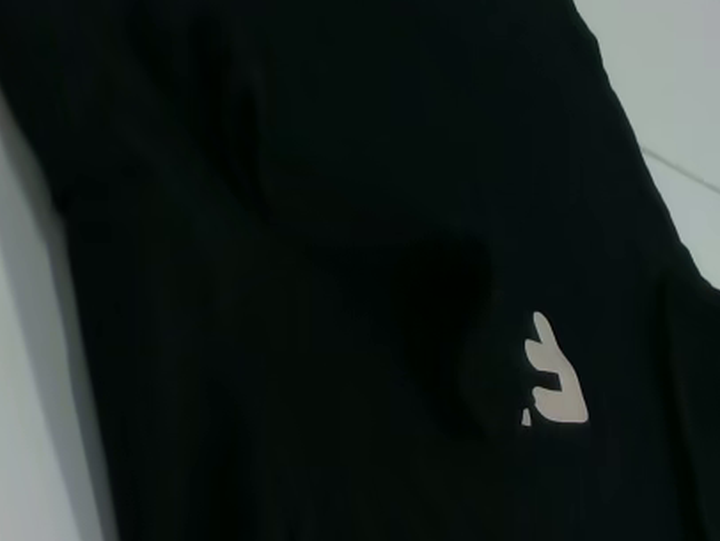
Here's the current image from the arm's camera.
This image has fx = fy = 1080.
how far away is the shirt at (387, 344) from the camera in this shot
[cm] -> 34
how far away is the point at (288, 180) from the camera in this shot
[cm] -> 33
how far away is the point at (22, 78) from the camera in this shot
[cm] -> 27
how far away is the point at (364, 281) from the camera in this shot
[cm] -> 35
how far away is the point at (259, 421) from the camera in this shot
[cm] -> 28
